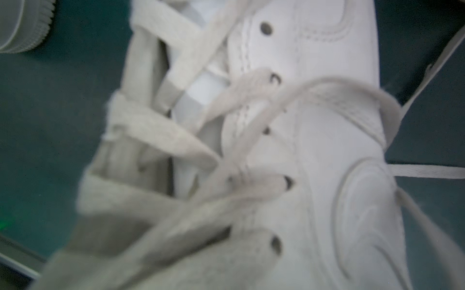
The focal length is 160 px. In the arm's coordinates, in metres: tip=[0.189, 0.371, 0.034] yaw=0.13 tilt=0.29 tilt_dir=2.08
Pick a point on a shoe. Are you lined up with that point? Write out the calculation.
Shoe: pixel (255, 52)
Going straight down, the gripper lands at: (239, 206)
Offset right in the picture ~ 0.009 m
Offset up in the picture ~ 0.086 m
Picture right, in the arm's axes = (cos(yaw), sin(yaw)) = (cos(0.13), sin(0.13)) = (0.992, 0.130)
Picture up, in the arm's axes = (-sin(yaw), cos(yaw)) = (-0.130, 0.992)
Move = offset right * picture right + offset up * picture up = 0.009 * (0.992, 0.130) + 0.086 * (-0.130, 0.992) = (-0.002, 0.086) m
New position = tip + move = (0.189, 0.371) + (-0.002, 0.086) = (0.187, 0.457) m
Length of the move = sqrt((-0.002)**2 + 0.086**2) = 0.086 m
Lined up (within 0.02 m)? 0.086 >= 0.02, so no
